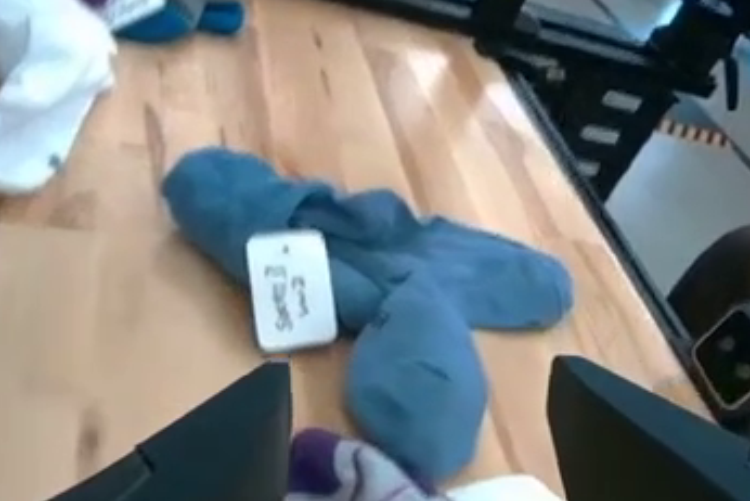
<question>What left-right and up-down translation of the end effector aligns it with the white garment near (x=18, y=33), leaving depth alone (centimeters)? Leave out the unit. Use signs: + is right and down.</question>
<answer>-18.6, -4.7</answer>
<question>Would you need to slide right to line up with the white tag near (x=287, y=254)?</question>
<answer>no</answer>
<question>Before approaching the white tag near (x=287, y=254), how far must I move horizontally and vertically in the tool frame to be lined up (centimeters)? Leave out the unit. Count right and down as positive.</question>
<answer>-4.4, 4.4</answer>
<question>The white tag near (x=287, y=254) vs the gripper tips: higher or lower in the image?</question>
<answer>higher</answer>
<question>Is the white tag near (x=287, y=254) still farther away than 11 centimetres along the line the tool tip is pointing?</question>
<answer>yes</answer>
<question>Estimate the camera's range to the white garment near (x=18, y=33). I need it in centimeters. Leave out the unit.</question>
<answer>35.3</answer>
